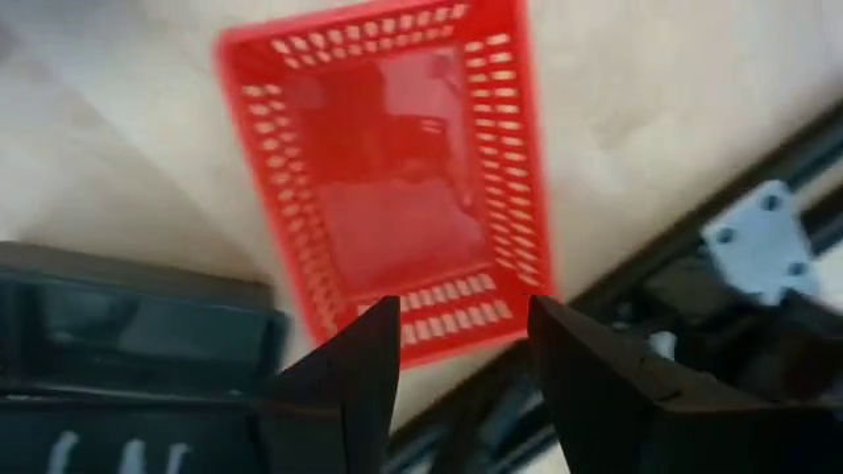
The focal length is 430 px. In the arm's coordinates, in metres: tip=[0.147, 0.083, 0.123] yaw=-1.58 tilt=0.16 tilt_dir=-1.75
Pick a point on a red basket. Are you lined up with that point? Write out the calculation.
Red basket: at (378, 87)
Going straight down, the gripper lands at: (407, 181)
Gap right in the image ≈ -0.012 m
Gap up in the image ≈ 0.048 m
Image right, in the arm's axes = (cos(yaw), sin(yaw)) = (cos(-1.58), sin(-1.58)) = (-0.009, -1.000)
Image up, in the arm's axes = (-sin(yaw), cos(yaw)) = (1.000, -0.009)
Move = gap right * image right + gap up * image up = -0.012 * (-0.009, -1.000) + 0.048 * (1.000, -0.009) = (0.048, 0.012) m
Goal = tip + move = (0.147, 0.083) + (0.048, 0.012) = (0.195, 0.095) m
Length of the move = sqrt(0.048^2 + 0.012^2) = 0.049 m
Lined up (within 0.02 m)? 0.049 >= 0.02, so no
